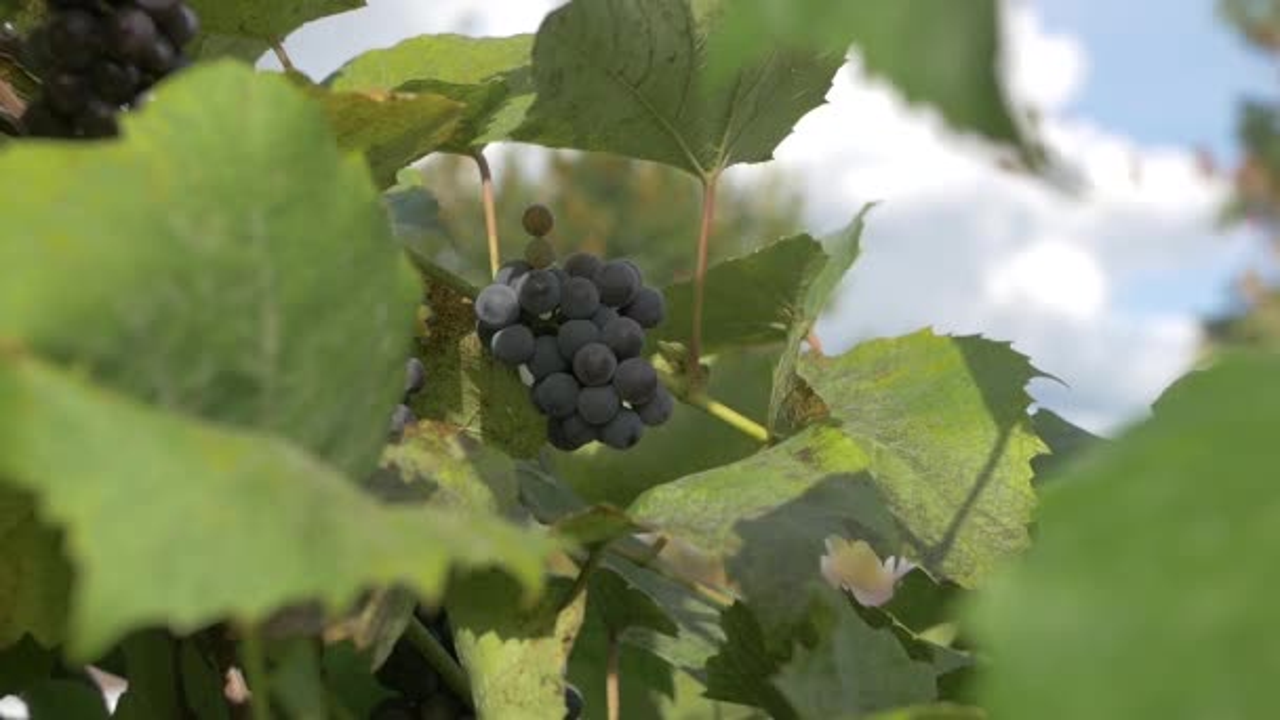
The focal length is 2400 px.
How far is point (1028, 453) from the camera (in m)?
0.840
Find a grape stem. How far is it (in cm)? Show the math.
Pixel: (702, 274)
Edge pixels: (695, 384), (712, 173)
Apparent size = √((712 − 695)² + (384 − 173)²) = 212 px
True size ≈ 7.8 cm
Distance = focal length × true size ÷ apparent size = 2400 × 7.8 ÷ 212 = 88.3 cm
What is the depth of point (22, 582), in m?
0.731
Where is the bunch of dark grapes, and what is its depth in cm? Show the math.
Pixel: (577, 340)
Edge pixels: (525, 213), (636, 441)
Apparent size = √((636 − 525)² + (441 − 213)²) = 254 px
True size ≈ 9.1 cm
Distance = focal length × true size ÷ apparent size = 2400 × 9.1 ÷ 254 = 86.0 cm
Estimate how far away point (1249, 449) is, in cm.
53.5
